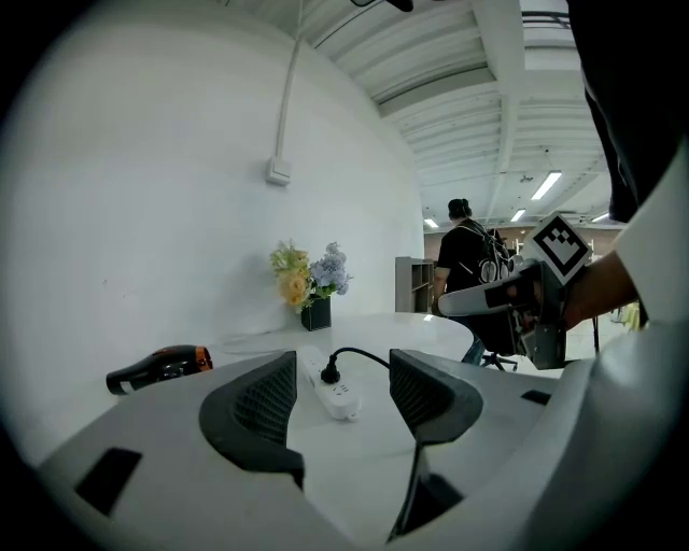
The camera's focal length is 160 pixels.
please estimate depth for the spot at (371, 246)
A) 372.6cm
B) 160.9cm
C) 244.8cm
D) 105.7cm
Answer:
D
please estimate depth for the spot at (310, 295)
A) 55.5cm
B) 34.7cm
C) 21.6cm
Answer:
A
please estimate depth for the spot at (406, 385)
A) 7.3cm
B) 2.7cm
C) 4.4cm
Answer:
A
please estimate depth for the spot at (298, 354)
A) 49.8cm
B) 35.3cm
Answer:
B
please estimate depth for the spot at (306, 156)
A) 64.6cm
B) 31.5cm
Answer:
A
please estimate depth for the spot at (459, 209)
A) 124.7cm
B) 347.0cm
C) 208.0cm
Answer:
A
